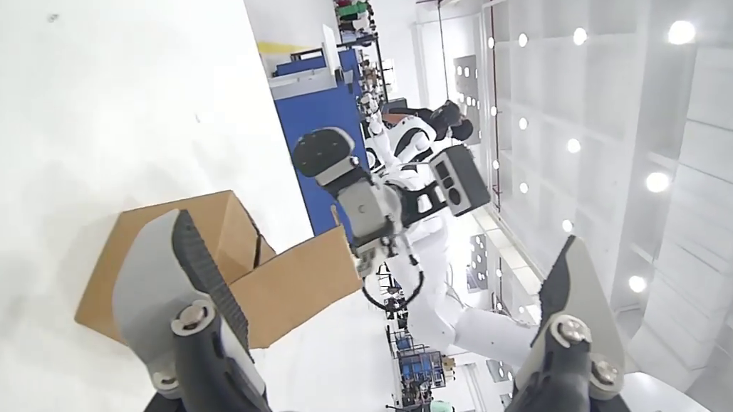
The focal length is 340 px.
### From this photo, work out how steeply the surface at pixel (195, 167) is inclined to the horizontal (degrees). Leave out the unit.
0

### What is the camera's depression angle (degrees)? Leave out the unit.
4

